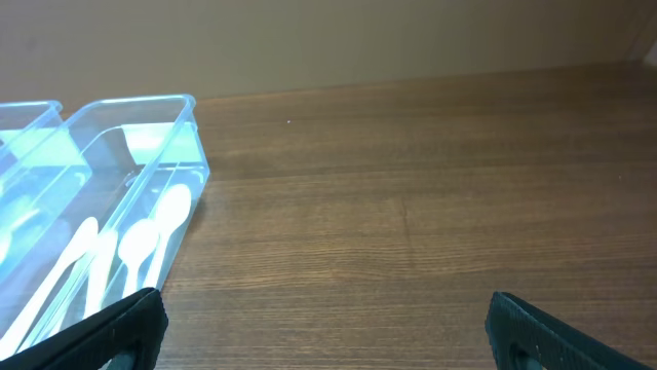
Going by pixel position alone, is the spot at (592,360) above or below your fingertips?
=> The spot at (592,360) appears below the fingertips in the shot.
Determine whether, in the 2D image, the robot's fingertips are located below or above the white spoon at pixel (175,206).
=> In the 2D image, the robot's fingertips are below the white spoon at pixel (175,206).
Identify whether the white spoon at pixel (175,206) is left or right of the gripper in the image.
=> Easy: left.
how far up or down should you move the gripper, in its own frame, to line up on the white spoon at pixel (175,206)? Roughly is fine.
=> Move 10 cm down.
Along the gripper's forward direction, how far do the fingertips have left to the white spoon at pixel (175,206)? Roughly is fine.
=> 24 cm forward.
